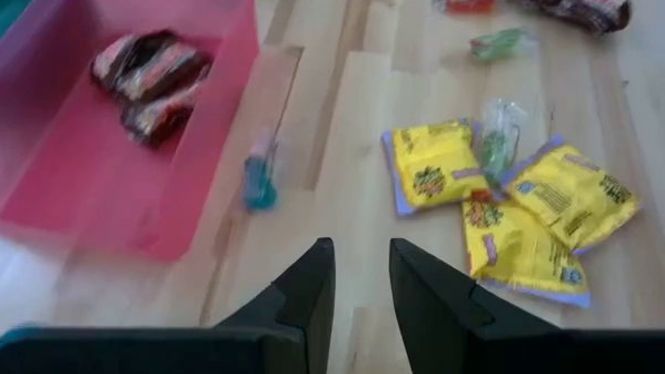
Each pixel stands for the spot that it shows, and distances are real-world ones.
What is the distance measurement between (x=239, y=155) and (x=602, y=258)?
0.920 ft

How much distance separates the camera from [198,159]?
261 mm

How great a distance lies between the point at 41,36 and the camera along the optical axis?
311 mm

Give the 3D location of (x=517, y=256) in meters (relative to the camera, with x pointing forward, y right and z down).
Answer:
(0.238, 0.122, 0.046)

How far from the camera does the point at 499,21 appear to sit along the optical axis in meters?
0.359

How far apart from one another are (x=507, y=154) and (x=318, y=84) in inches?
6.80

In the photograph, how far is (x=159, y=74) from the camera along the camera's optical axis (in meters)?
0.323

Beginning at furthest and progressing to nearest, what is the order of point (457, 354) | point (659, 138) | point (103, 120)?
point (103, 120), point (659, 138), point (457, 354)

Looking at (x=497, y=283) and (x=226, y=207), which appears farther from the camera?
(x=226, y=207)

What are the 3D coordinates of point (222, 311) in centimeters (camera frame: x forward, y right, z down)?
(24.5, -7.5, 8.5)

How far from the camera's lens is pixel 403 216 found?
0.884 feet

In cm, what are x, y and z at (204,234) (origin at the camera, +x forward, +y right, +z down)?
(27.2, -9.8, 3.6)

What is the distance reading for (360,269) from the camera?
0.829 feet

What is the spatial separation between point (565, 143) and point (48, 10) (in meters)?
0.456

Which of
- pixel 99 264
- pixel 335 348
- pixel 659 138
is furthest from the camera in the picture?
pixel 659 138

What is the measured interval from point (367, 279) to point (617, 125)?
245 millimetres

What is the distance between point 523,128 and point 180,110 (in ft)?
0.929

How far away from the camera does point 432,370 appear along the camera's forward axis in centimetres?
7.4

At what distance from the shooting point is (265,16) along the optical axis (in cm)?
38.1

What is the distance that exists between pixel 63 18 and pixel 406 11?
0.329 m

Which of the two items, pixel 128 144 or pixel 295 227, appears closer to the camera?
pixel 295 227

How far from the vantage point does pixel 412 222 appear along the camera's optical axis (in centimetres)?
26.7

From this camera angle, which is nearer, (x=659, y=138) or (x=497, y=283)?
(x=497, y=283)
